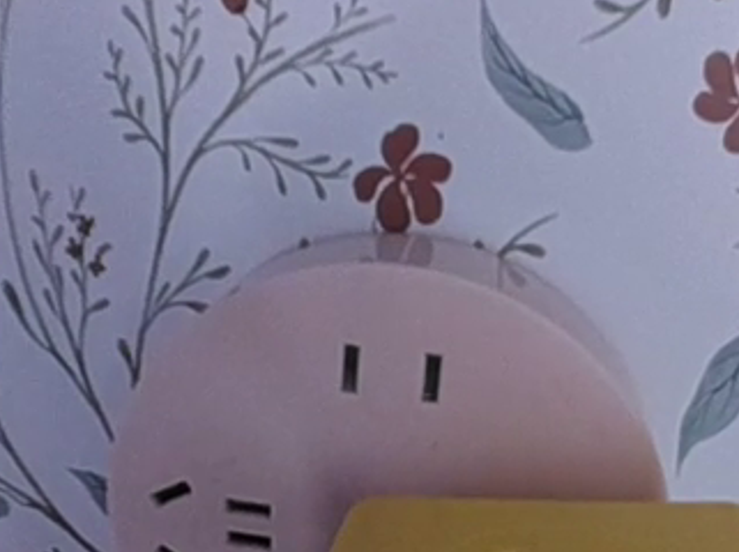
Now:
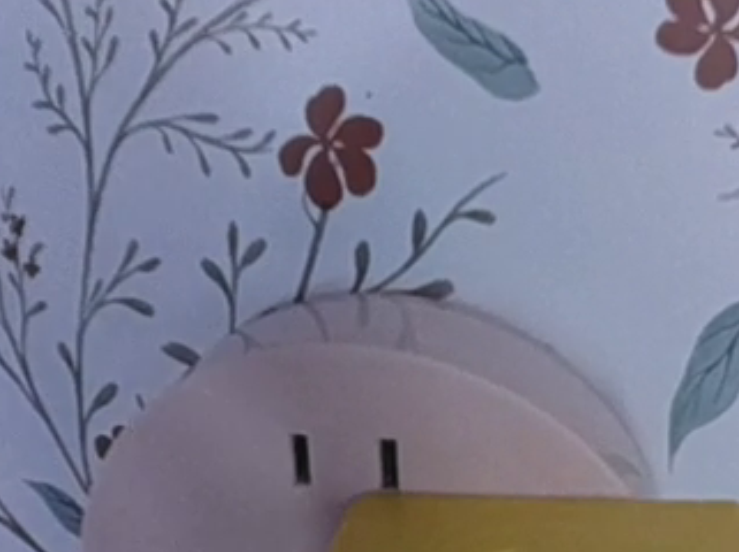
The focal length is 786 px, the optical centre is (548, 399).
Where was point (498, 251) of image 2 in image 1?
[545, 278]
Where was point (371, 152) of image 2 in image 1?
[439, 186]
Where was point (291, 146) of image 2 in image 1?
[365, 174]
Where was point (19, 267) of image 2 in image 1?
[83, 266]
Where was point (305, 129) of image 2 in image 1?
[379, 161]
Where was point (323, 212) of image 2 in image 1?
[391, 236]
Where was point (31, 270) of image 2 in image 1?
[95, 268]
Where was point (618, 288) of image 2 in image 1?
[645, 318]
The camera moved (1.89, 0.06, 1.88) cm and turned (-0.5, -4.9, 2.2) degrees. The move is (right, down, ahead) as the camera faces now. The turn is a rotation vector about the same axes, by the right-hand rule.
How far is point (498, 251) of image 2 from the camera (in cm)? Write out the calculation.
Same point in image 1: (545, 278)
Lens distortion: small
Without the rotation = (545, 278) rotated by (0.5, 4.9, -2.2) degrees = (608, 269)
Shift in x = 608 - 498 = 110 px
Pixels from centre = 608 - 548 = 60 px
Depth = (focal length · move right - pixels from centre · move ahead) / shift = (786 · 1.89 - 60 · 1.88) / 110 = (1485.54 - 112.8) / 110 = 1372.74 / 110 = 12.5 cm
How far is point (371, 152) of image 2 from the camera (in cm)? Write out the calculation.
Same point in image 1: (439, 186)
Lens distortion: too large to triangulate
Estimated depth ≈ 11.9 cm
